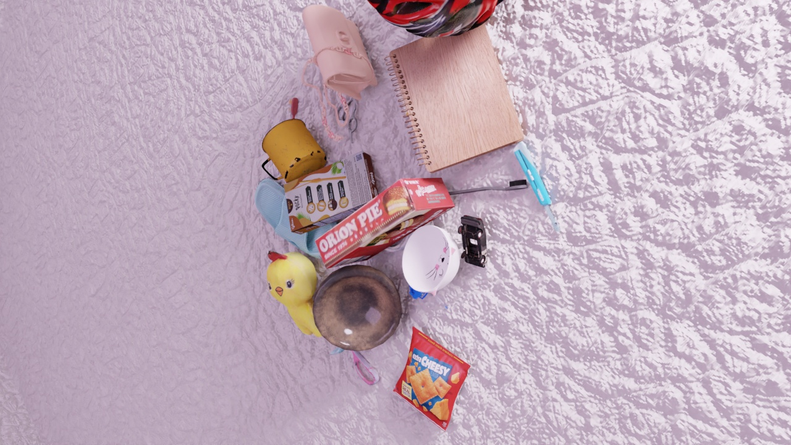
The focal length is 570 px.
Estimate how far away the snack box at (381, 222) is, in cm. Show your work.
Edges: (321, 258), (444, 182)
Real span ≈ 24.9 cm
Apparent span = sqrt((444 - 321)^2 + (258 - 182)^2) = 145 px
Depth = focal length * real span / apparent span = 570 * 24.9 / 145 = 97.9 cm
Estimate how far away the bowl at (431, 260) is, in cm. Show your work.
Edges: (433, 225), (433, 295)
Real span ≈ 11.9 cm
Apparent span = 295 - 225 = 70 px
Depth = focal length * real span / apparent span = 570 * 11.9 / 70 = 96.9 cm
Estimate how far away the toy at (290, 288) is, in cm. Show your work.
Edges: (298, 252), (304, 333)
Real span ≈ 17.3 cm
Apparent span = sqrt((304 - 298)^2 + (333 - 252)^2) = 81 px
Depth = focal length * real span / apparent span = 570 * 17.3 / 81 = 121.7 cm
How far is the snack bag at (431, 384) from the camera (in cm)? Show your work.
Edges: (412, 327), (446, 429)
Real span ≈ 19.3 cm
Apparent span = sqrt((446 - 412)^2 + (429 - 327)^2) = 108 px
Depth = focal length * real span / apparent span = 570 * 19.3 / 108 = 101.9 cm
